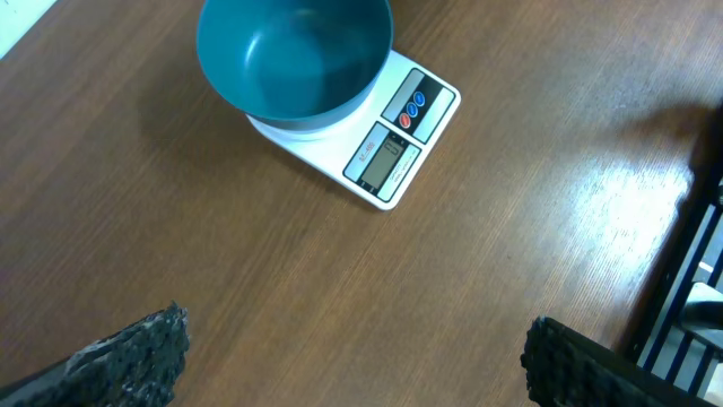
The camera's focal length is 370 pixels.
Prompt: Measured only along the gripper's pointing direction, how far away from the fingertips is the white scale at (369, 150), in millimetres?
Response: 288

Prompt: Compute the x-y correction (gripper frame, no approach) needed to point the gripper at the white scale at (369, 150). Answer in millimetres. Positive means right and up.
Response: (8, -44)

